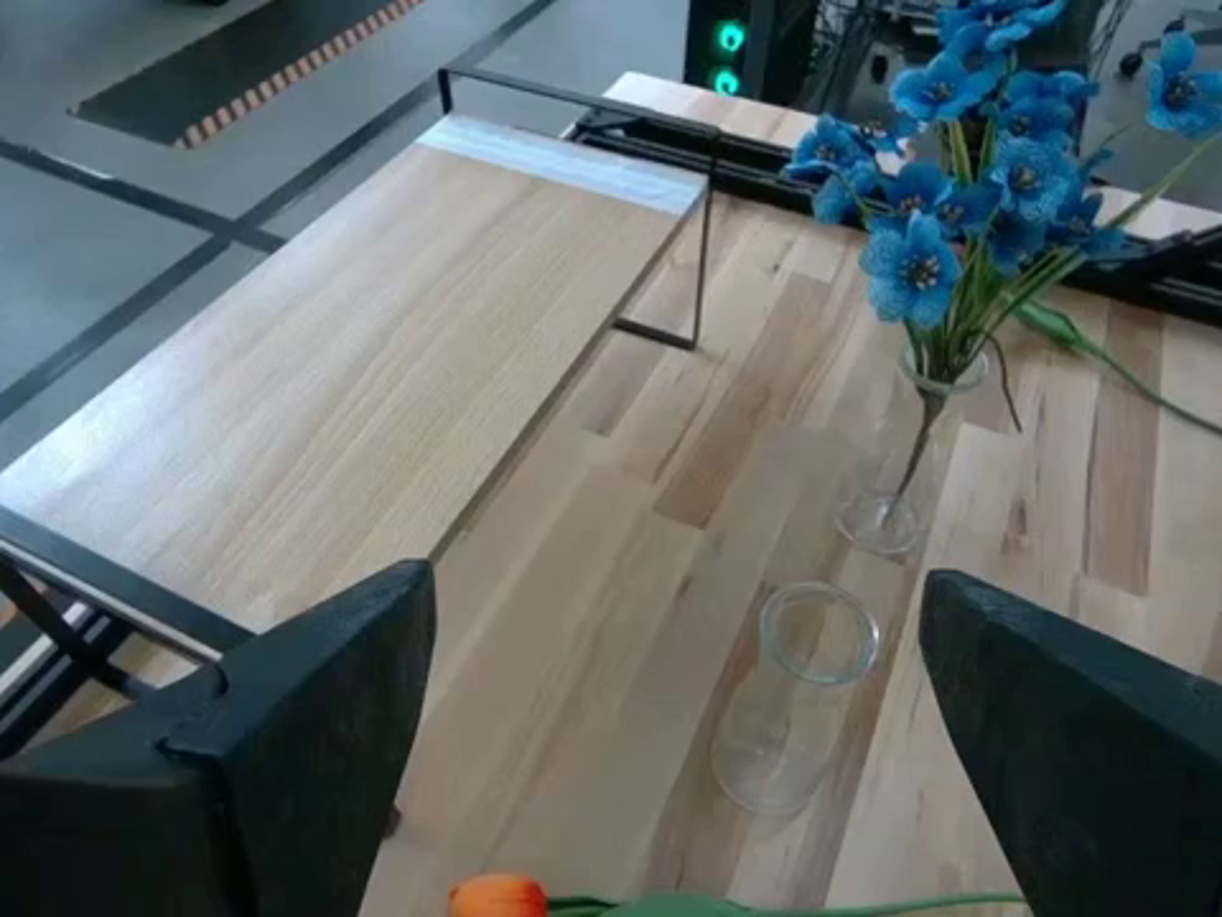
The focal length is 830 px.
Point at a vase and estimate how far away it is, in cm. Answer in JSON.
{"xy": [777, 734], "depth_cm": 44.6}
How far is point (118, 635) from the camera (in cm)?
46.8
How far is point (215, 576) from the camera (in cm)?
33.0
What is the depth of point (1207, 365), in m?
0.647
